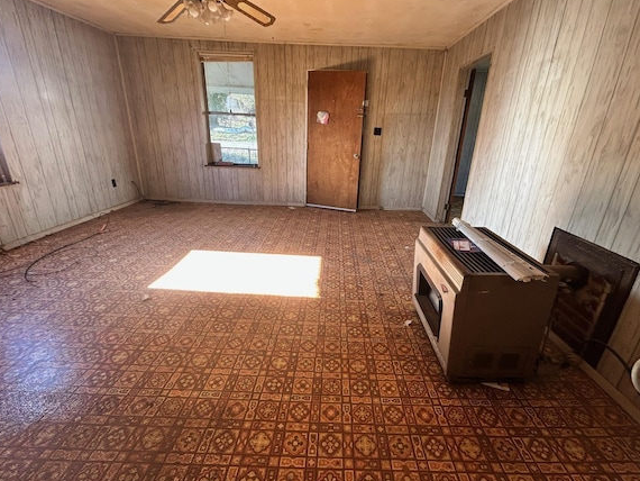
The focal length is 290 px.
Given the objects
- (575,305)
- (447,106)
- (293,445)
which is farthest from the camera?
(447,106)

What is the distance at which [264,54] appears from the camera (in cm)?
433

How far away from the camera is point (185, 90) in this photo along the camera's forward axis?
4.54m

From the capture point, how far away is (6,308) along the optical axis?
219 centimetres

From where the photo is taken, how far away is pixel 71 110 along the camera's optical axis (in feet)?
12.1

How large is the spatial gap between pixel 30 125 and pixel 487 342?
4.62 meters

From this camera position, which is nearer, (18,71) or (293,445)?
(293,445)

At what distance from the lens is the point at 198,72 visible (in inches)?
175

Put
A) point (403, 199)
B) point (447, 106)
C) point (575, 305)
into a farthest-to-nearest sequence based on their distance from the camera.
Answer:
point (403, 199)
point (447, 106)
point (575, 305)

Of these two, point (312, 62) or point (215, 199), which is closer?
point (312, 62)

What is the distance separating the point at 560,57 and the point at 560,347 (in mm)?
1931

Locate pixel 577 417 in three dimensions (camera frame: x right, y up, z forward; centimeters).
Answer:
(125, -85, 136)

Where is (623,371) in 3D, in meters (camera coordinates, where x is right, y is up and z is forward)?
(1.54, -0.66, 1.41)

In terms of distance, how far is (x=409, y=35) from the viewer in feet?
11.9

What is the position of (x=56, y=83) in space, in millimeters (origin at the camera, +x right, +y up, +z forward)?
(-3005, 1803, 3489)

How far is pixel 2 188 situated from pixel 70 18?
2.19 m

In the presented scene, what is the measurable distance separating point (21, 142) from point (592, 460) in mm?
5035

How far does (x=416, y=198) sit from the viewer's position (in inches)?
191

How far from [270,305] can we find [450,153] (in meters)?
3.24

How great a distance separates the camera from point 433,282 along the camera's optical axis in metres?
1.69

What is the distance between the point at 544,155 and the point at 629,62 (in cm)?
70

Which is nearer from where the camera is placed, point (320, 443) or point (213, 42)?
point (320, 443)

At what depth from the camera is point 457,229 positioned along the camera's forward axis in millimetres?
1880
